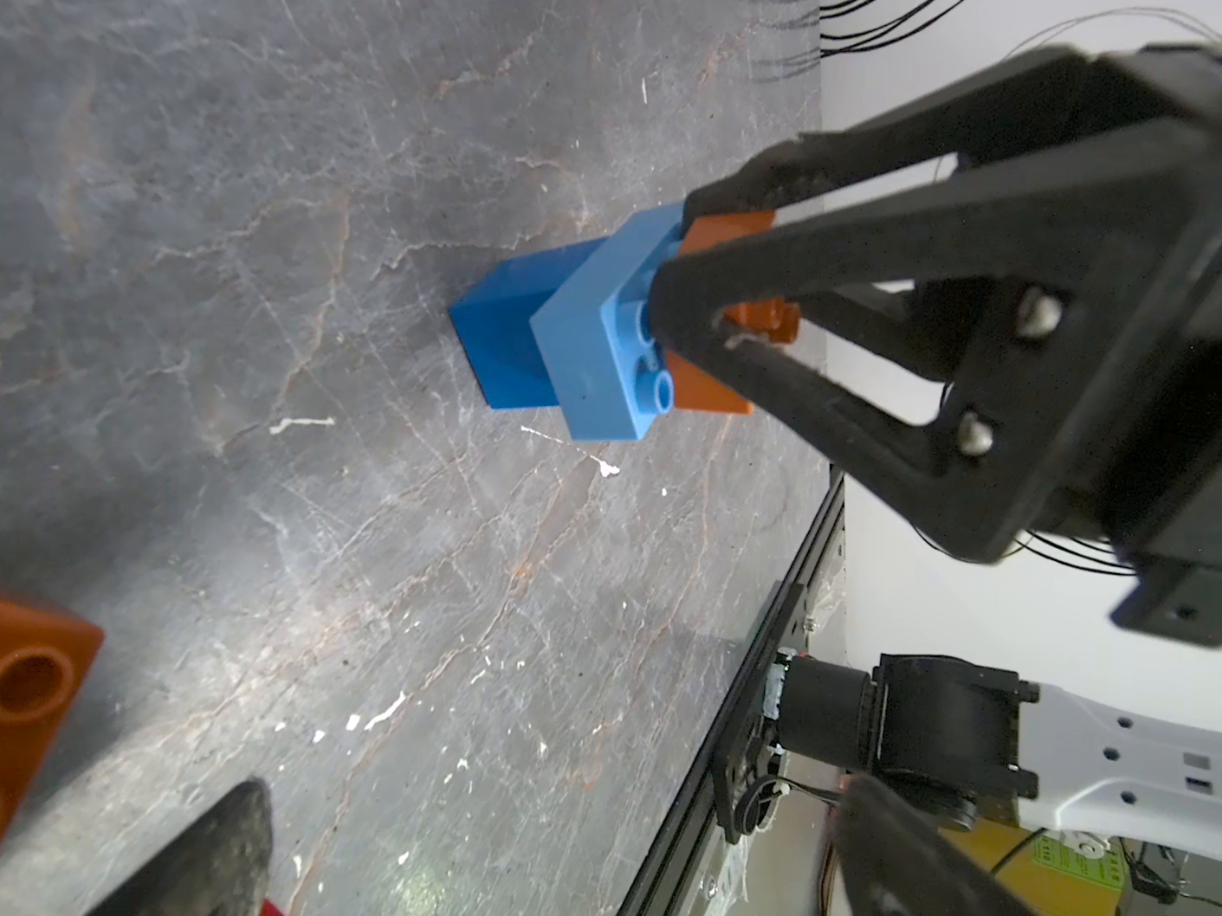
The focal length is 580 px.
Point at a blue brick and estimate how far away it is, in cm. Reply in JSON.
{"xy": [604, 362], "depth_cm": 12.7}
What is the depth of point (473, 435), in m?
0.175
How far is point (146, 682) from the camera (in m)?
0.108
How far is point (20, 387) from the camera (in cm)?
9.2
